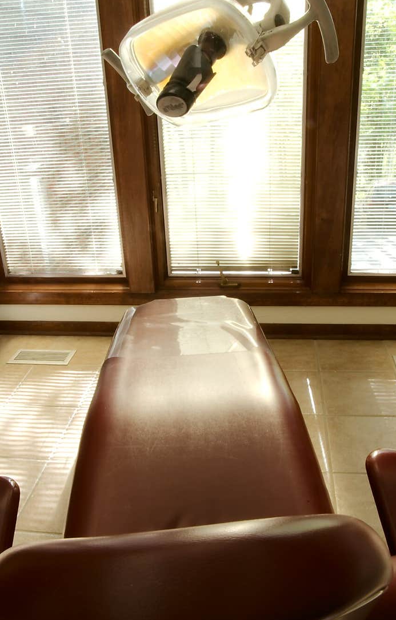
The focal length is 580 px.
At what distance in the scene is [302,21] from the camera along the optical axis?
104 centimetres

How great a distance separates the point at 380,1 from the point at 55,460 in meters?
2.45

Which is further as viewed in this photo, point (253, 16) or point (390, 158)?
point (390, 158)

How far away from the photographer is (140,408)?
5.14 feet

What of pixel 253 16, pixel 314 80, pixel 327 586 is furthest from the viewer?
pixel 314 80

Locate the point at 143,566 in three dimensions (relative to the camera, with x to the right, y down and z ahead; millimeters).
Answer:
(-60, 279, 625)

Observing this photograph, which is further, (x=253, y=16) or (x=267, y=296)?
(x=267, y=296)

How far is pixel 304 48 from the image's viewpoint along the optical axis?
2755 mm

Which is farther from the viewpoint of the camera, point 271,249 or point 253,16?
point 271,249

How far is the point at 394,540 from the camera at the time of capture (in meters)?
1.16

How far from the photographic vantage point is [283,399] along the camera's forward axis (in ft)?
5.19

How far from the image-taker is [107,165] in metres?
3.09

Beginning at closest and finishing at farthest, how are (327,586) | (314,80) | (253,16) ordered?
(327,586)
(253,16)
(314,80)

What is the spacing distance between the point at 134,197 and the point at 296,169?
85 cm

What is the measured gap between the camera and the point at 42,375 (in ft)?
9.98

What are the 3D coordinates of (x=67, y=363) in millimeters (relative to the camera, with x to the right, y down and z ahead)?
(-702, 289, 3145)

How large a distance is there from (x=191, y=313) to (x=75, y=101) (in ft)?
5.00

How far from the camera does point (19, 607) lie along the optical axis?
0.62 m

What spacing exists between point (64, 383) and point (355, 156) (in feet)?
6.09

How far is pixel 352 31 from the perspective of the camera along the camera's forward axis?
2637 mm

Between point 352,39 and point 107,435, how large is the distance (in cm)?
214

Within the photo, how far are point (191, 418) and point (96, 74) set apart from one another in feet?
6.88

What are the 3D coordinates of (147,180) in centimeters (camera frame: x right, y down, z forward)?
(-26, -67, 304)
